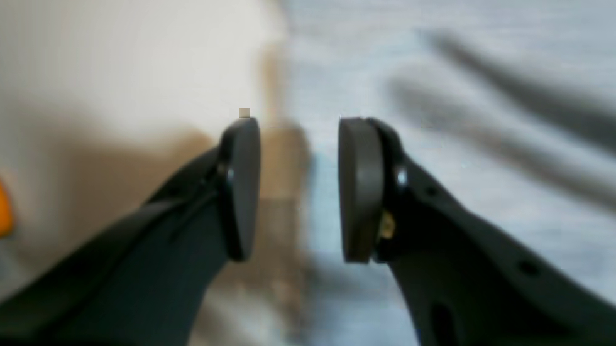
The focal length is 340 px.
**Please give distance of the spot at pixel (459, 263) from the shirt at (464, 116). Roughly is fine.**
9 cm

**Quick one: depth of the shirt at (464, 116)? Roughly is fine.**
14 cm

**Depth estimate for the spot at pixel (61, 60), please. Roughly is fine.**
22 cm

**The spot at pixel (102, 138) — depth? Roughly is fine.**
22 cm

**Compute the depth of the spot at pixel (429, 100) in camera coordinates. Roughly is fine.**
15 cm

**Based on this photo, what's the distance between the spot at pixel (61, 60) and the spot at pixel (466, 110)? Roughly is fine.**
25 cm

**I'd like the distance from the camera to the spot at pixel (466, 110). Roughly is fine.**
14 cm

